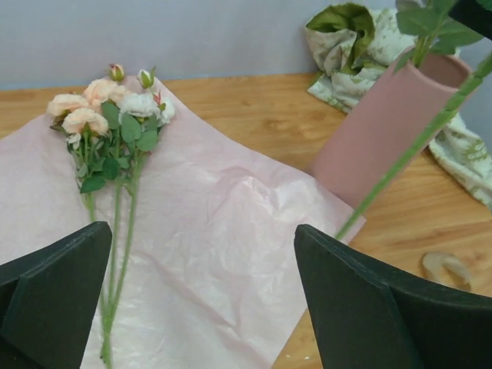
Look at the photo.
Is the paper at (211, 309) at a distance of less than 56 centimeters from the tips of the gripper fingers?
Yes

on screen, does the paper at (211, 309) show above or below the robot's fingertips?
Below

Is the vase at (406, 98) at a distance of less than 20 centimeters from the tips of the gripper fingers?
No

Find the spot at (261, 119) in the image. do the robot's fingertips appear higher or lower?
Lower

